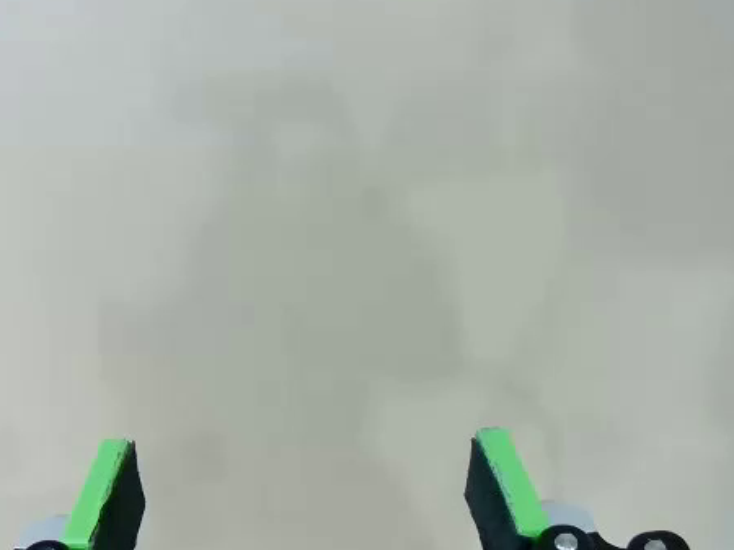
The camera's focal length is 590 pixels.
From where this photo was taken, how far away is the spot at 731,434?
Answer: 24.7 centimeters.
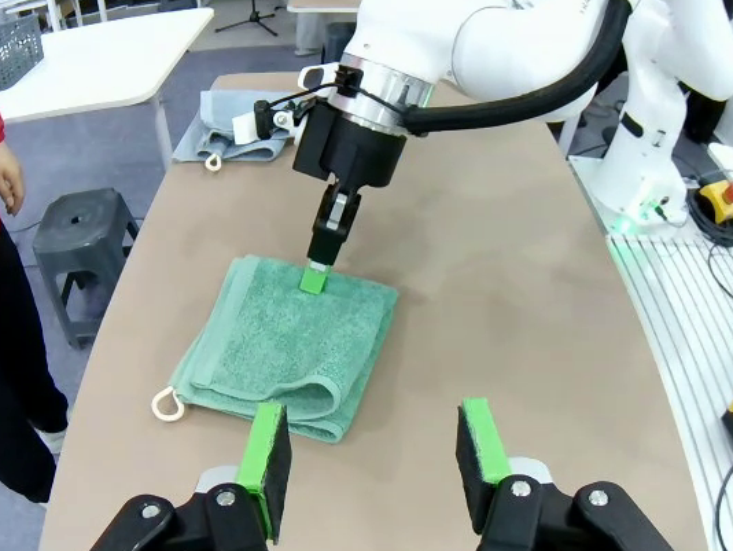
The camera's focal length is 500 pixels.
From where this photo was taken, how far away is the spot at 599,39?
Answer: 32.2 centimeters.
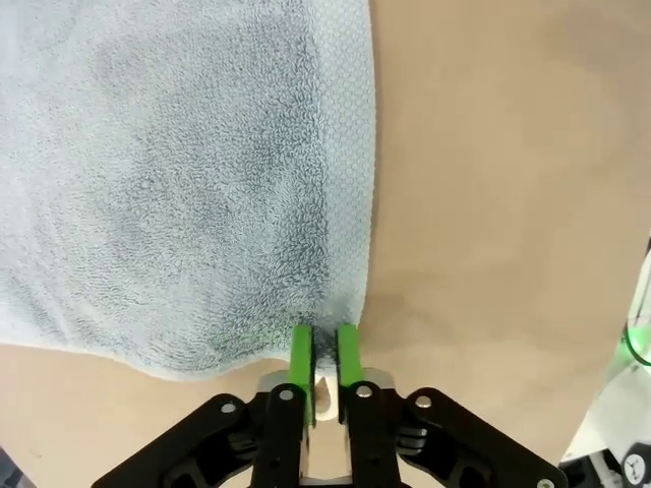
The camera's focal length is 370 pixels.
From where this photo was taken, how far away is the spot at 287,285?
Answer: 15.3 centimeters.
